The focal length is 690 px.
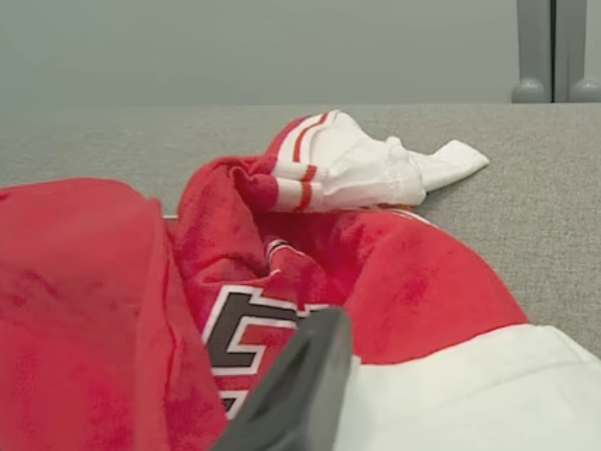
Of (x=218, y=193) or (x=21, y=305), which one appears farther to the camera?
(x=21, y=305)

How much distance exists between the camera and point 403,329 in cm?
21.6

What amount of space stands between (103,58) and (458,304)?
2.687ft

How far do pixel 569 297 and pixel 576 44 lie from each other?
0.552 metres

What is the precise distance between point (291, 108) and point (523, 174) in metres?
0.203

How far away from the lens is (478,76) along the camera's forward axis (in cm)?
78.9

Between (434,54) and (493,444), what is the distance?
68.6 centimetres

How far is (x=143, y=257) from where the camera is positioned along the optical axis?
23.2 centimetres

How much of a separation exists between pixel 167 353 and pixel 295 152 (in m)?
0.167

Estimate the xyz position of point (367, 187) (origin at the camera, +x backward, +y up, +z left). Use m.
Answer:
(-0.295, 0.016, -0.029)

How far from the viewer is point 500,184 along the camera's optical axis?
0.341 m

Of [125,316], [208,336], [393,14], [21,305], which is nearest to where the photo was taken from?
[208,336]

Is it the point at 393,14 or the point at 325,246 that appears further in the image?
the point at 393,14

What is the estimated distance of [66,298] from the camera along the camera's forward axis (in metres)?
0.252

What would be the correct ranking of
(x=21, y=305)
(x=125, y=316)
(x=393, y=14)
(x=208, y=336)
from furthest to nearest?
(x=393, y=14), (x=21, y=305), (x=125, y=316), (x=208, y=336)

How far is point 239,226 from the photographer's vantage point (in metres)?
0.238

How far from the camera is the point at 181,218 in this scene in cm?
23.8

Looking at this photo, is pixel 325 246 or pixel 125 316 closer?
pixel 125 316

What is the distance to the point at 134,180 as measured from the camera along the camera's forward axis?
1.383ft

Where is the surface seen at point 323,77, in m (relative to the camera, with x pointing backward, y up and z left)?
(-0.862, 0.177, -0.031)

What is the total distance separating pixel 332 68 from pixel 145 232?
0.644 metres

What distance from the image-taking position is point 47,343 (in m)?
0.247

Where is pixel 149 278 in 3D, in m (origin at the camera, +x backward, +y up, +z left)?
(-0.213, -0.016, 0.042)
